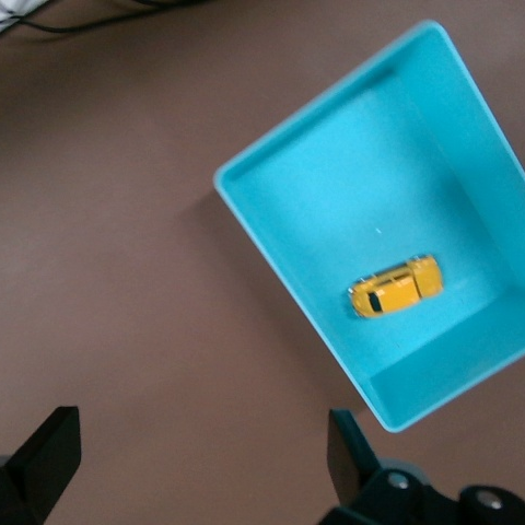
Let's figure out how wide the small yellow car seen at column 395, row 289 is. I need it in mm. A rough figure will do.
50 millimetres
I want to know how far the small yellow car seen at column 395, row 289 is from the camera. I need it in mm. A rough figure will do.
483 millimetres
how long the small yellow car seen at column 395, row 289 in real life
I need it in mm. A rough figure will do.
107 millimetres
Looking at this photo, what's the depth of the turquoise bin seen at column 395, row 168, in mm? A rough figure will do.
491 millimetres
